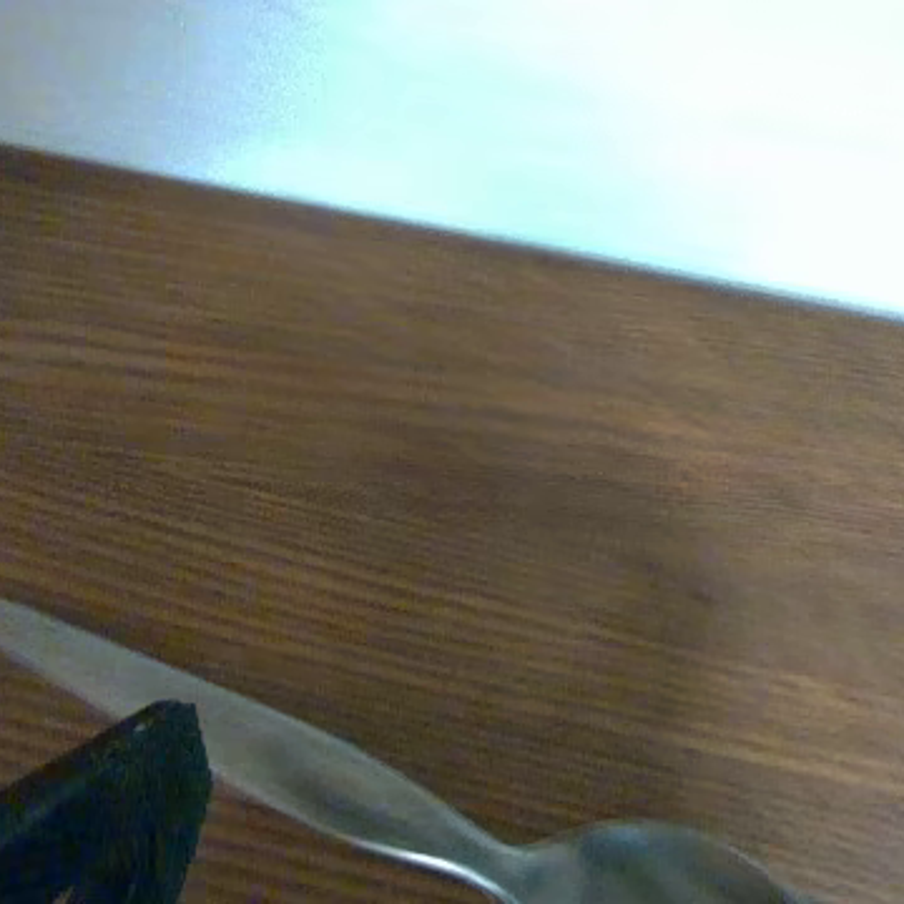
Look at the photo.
To make the metal spoon at <621, 862> bump the spoon handle at <279, 757> by a sideways shove, should the shove go leftward or rightward, as the camera sees it?

Leftward

In a Ken Burns effect going from the spoon handle at <279, 757> to the metal spoon at <621, 862>, does the view drift right or left?

Right

